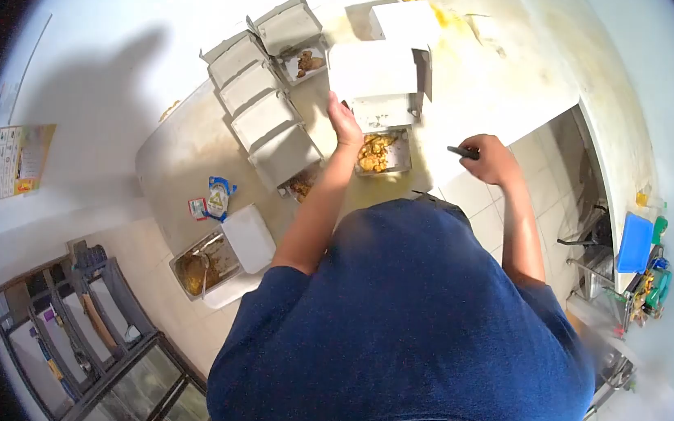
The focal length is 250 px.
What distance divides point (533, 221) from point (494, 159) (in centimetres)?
13.1

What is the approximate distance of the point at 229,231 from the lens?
68.7 cm

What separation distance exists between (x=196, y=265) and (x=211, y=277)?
0.07 meters

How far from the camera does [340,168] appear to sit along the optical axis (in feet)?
1.48

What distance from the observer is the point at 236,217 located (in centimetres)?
68.4

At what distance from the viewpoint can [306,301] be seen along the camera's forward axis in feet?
1.01

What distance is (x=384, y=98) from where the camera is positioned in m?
0.55

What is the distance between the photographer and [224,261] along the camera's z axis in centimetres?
80.2

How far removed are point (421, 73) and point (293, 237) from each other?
37.8 cm

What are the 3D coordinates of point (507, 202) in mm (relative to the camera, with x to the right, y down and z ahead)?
(286, -17, 350)

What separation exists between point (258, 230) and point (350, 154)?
0.37 meters

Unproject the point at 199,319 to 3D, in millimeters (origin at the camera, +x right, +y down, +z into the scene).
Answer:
(-1109, 837, 1625)

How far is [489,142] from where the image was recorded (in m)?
0.36

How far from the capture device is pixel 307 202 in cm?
44.9

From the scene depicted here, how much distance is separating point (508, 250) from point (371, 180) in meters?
0.45

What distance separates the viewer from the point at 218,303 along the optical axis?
808 millimetres

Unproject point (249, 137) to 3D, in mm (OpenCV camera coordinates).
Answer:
(-266, -219, 703)

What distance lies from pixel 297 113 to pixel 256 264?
45.2cm
